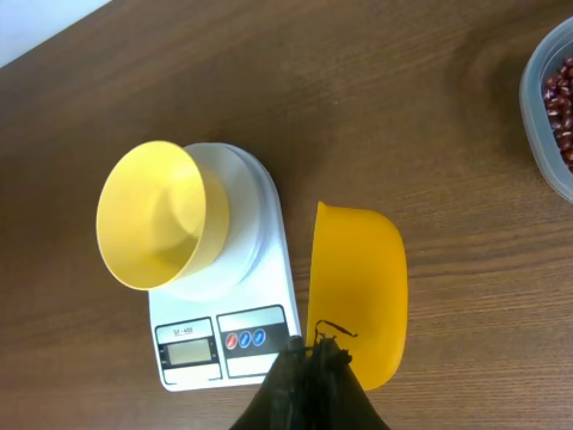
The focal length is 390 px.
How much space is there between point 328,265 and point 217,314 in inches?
10.03

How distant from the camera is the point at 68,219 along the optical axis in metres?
0.500

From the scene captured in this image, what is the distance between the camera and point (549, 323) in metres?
0.247

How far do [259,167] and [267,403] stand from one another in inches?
11.66

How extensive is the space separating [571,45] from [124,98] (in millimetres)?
454

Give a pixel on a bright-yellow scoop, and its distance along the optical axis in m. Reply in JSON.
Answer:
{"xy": [362, 293], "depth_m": 0.111}

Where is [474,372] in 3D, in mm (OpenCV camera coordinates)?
(134, 112, 264)

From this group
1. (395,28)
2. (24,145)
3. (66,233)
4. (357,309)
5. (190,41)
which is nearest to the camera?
(357,309)

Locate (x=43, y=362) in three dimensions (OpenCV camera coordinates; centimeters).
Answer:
(-29.0, 17.7, 48.4)

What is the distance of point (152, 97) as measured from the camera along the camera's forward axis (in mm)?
461

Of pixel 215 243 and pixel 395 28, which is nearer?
pixel 215 243

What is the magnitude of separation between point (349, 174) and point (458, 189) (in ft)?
0.297

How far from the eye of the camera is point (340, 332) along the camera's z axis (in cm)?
11.2

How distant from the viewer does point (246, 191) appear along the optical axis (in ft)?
1.091

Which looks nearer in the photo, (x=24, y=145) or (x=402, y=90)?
(x=402, y=90)

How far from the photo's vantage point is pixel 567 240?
0.248 meters

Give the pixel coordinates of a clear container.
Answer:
[540,142]

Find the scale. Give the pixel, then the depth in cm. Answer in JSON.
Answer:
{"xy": [223, 341], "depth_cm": 34.4}

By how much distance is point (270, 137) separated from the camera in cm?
37.5

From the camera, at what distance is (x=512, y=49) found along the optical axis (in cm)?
28.2
